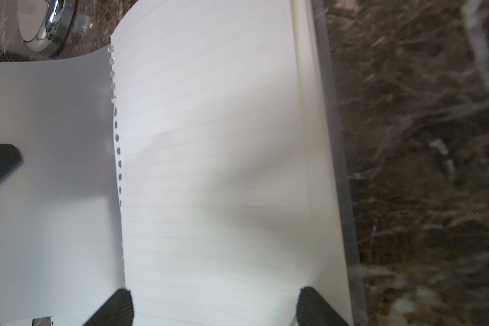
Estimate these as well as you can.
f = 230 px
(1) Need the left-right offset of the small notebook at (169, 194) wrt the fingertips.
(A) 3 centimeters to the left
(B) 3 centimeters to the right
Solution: A
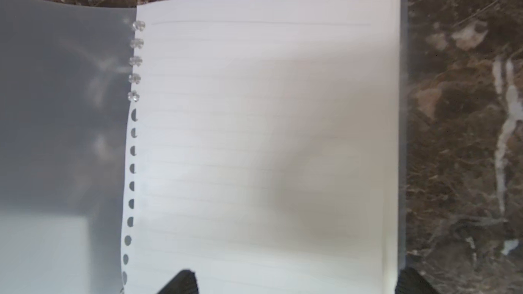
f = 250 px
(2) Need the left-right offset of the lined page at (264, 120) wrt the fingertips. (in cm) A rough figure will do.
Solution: 2 centimeters to the left
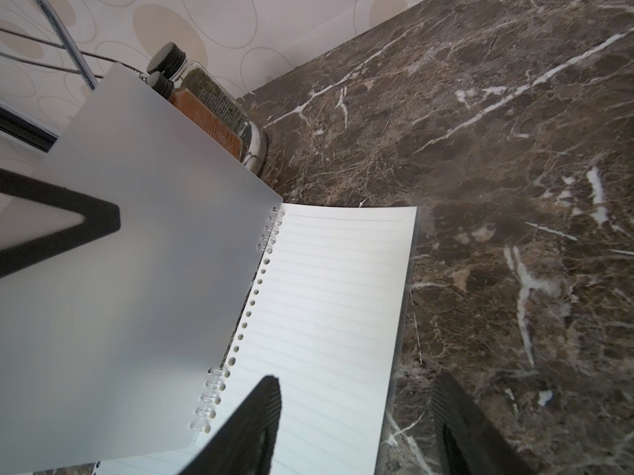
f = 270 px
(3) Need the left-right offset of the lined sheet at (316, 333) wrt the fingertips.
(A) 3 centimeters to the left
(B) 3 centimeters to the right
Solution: A
